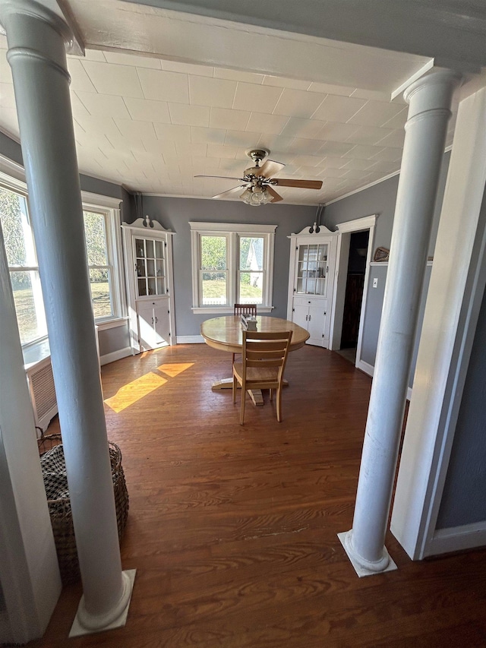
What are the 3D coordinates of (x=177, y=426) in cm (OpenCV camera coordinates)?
(-60, 93, 241)

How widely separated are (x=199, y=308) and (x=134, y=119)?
9.98 feet

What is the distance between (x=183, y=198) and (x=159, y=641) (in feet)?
15.7

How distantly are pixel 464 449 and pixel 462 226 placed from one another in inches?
40.7

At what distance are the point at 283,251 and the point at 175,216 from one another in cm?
200

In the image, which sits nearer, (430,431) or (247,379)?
(430,431)

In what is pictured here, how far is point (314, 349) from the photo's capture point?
4.70 m

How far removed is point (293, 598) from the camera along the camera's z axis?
1.19m

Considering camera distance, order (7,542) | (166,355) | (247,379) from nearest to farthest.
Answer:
(7,542) → (247,379) → (166,355)

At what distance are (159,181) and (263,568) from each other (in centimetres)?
419

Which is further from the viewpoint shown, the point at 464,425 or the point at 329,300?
the point at 329,300

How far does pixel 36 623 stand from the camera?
1.03 meters

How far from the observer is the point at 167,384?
3.23 meters

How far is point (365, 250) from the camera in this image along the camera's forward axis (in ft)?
16.0

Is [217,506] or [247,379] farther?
[247,379]

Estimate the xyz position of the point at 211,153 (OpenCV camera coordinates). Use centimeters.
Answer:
(-32, -175, 272)

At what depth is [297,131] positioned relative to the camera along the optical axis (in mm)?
2238

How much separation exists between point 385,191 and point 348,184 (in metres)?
0.53

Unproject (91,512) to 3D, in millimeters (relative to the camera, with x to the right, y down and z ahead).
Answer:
(-579, 720, 1012)

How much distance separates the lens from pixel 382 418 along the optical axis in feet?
3.82

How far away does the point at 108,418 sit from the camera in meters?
2.53

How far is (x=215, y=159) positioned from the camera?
2885 millimetres

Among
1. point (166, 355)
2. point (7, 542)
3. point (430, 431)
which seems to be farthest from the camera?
point (166, 355)
